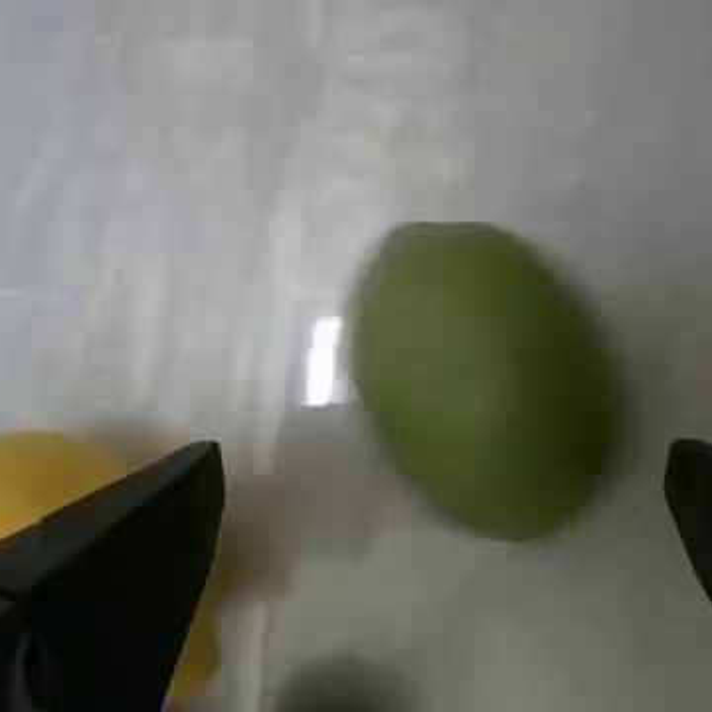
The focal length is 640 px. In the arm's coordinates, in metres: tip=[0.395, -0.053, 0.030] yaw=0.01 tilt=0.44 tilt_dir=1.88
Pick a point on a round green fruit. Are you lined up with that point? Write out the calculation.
Round green fruit: at (483, 378)
Where the gripper would land: (446, 470)
Gap right in the image: about 0.007 m
Gap up in the image: about 0.017 m
Image right, in the arm's axes = (cos(yaw), sin(yaw)) = (cos(0.01), sin(0.01)) = (1.000, 0.010)
Image up, in the arm's axes = (-sin(yaw), cos(yaw)) = (-0.010, 1.000)
Move = gap right * image right + gap up * image up = 0.007 * (1.000, 0.010) + 0.017 * (-0.010, 1.000) = (0.007, 0.017) m
New position = tip + move = (0.395, -0.053) + (0.007, 0.017) = (0.402, -0.036) m
Length of the move = sqrt(0.007^2 + 0.017^2) = 0.018 m
Lined up (within 0.02 m)? 0.018 < 0.02, so yes
